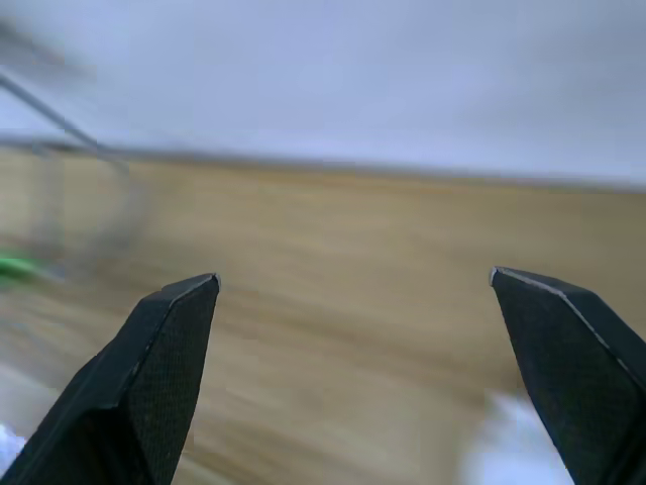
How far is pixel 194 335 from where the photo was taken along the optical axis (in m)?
0.085

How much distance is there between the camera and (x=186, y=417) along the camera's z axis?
0.078 metres

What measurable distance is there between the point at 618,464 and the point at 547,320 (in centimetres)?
2.6

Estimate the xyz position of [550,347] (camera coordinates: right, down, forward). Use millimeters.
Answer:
(46, 21, 78)

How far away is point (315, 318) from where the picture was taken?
0.360 metres

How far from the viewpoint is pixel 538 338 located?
8.3cm

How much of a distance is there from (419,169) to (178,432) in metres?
0.314

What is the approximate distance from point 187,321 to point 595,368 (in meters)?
0.075

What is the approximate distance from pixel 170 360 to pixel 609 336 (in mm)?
76

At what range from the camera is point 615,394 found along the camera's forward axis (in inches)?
2.44

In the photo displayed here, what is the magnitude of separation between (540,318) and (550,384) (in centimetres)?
1.3

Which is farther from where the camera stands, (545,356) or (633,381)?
(545,356)

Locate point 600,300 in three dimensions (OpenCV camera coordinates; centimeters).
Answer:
(5.3, 1.1, 7.5)

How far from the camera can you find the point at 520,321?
0.091m

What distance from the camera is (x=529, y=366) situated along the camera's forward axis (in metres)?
0.086

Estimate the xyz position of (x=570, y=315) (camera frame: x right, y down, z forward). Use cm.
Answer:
(4.6, 1.3, 7.2)

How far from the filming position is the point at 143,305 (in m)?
0.076

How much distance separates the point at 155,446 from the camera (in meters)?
0.066
